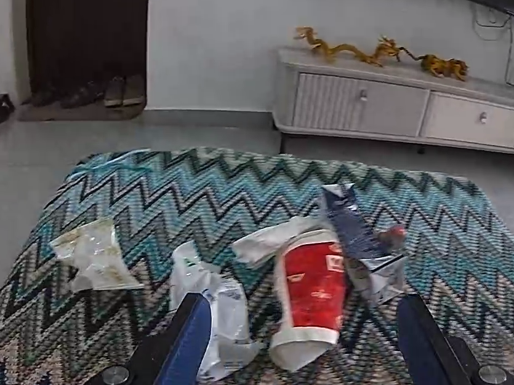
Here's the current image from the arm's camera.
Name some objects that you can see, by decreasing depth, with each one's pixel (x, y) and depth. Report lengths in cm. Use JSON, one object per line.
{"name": "golden dragon figurine", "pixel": [434, 64], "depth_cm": 158.1}
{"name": "white cabinet", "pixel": [331, 103], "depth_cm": 146.6}
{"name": "white plastic bag", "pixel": [93, 248], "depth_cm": 29.8}
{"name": "white plastic bag", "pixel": [231, 347], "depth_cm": 25.1}

